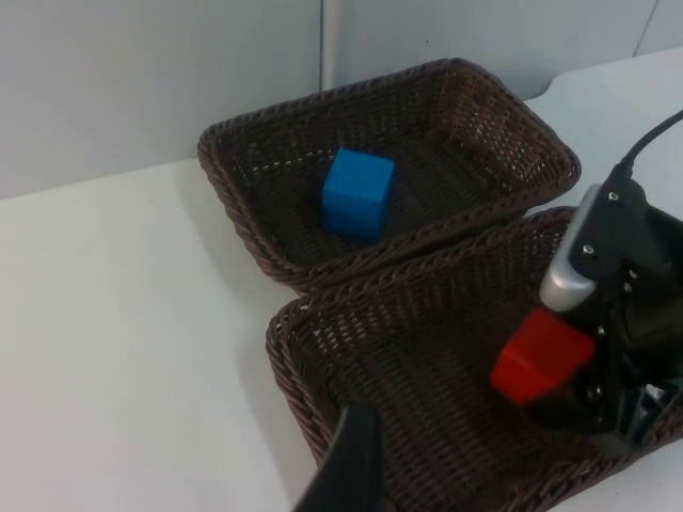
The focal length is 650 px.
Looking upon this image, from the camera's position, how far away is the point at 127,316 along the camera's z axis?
0.524 metres

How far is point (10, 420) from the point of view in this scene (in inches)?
18.29

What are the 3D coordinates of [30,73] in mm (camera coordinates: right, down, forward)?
(-246, -151, 515)

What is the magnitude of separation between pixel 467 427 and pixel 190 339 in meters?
0.221

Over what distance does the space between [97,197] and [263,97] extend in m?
0.179

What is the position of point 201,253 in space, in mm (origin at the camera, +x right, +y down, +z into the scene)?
(-126, -12, 569)

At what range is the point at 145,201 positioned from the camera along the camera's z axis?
60.3 centimetres

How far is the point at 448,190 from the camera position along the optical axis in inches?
23.91

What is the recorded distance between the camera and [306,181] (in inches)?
23.92

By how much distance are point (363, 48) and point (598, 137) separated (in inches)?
10.57

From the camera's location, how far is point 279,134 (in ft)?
1.933

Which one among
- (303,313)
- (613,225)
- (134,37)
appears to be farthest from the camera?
(134,37)

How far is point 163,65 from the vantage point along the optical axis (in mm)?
556

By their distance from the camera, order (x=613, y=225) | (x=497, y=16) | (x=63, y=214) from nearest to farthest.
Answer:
1. (x=613, y=225)
2. (x=63, y=214)
3. (x=497, y=16)

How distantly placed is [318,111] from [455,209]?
15.2 centimetres

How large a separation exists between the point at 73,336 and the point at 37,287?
0.061m

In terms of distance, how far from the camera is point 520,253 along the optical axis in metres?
0.525

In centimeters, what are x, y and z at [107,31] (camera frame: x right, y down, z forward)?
(-18.6, -18.4, 51.5)

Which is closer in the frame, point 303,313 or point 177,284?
point 303,313

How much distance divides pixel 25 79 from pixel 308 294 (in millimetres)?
284

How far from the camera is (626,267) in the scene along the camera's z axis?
358 mm

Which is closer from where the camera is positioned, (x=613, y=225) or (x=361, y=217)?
(x=613, y=225)

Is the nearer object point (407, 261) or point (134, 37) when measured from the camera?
point (407, 261)
